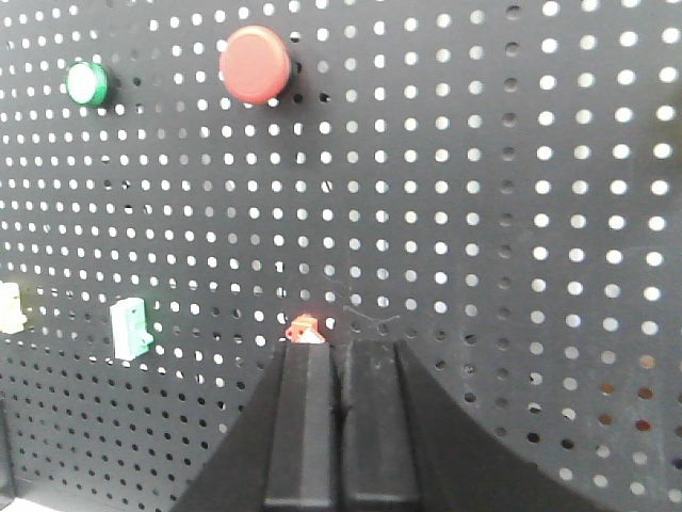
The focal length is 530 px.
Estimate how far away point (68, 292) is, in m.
0.39
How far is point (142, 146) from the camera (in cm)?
33.9
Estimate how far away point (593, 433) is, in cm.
25.9
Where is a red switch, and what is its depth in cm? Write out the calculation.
Position in the image: (254, 59)
Edges: (228, 38), (281, 91)
Span in pixels = sqrt((281 - 228)^2 + (91 - 38)^2) = 75 px
True span ≈ 4.0 cm
Distance = focal length * true span / span in pixels = 530 * 4.0 / 75 = 28.3 cm
